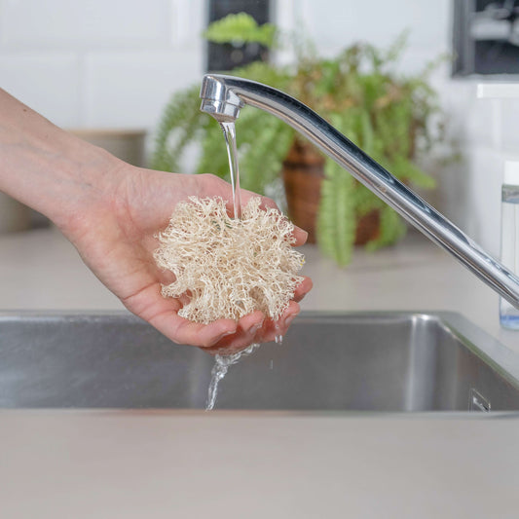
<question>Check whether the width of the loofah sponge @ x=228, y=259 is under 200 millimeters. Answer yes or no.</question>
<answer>yes</answer>
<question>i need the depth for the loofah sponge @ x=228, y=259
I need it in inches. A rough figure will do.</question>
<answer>~36 inches</answer>
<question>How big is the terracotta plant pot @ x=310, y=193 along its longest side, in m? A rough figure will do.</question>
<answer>~0.13 meters</answer>
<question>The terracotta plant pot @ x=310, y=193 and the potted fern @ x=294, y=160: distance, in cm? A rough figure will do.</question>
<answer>~4 centimeters</answer>
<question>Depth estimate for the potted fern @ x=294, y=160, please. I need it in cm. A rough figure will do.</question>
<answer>~143 centimeters</answer>
